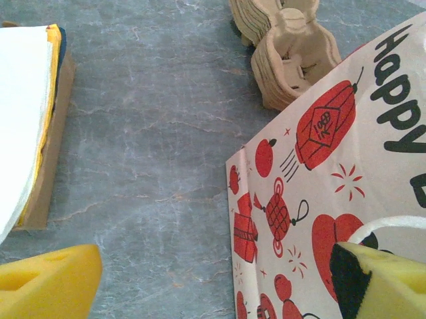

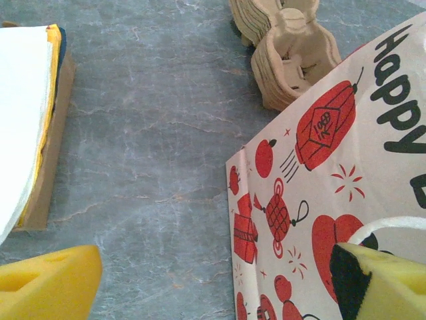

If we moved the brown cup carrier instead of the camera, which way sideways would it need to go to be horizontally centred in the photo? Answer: left
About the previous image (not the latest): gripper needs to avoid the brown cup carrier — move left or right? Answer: left
